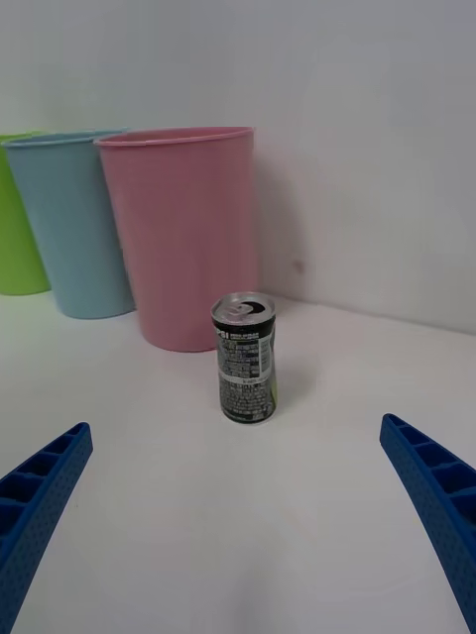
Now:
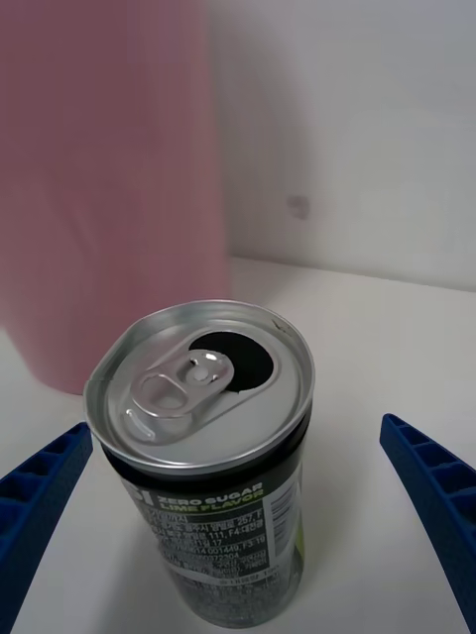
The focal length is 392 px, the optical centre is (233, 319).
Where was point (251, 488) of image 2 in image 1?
[255, 334]
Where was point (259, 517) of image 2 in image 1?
[257, 348]
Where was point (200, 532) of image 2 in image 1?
[240, 350]
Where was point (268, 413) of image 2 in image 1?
[261, 316]
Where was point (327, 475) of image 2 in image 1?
[292, 385]
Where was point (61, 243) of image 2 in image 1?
[185, 273]
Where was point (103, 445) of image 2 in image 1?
[217, 320]
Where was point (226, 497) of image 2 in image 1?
[248, 335]
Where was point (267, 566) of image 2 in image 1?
[258, 375]
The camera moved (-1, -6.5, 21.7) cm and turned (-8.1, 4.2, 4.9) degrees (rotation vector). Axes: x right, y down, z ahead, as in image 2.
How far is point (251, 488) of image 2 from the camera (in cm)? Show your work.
In image 1: (255, 334)
Lens distortion: small
Corrected for the turn = (255, 334) rotated by (8.1, -4.2, -4.9) degrees = (225, 278)
Disparity in y = 278 - 488 = -210 px
Pixels from centre = 278 - 319 = -41 px
Depth = (focal length * move down - pixels from centre * move ahead) / disparity = (392 * (-6.5) - (-41) * 21.7) / (-210) = (-2548 - (-889.7)) / (-210) = -1658.3 / (-210) = 7.9 cm
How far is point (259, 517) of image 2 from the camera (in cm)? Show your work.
In image 1: (257, 348)
Lens distortion: small
Corrected for the turn = (257, 348) rotated by (8.1, -4.2, -4.9) degrees = (228, 292)
Disparity in y = 292 - 517 = -225 px
Pixels from centre = 292 - 319 = -27 px
Depth = (focal length * move down - pixels from centre * move ahead) / disparity = (392 * (-6.5) - (-27) * 21.7) / (-225) = (-2548 - (-585.9)) / (-225) = -1962.1 / (-225) = 8.7 cm
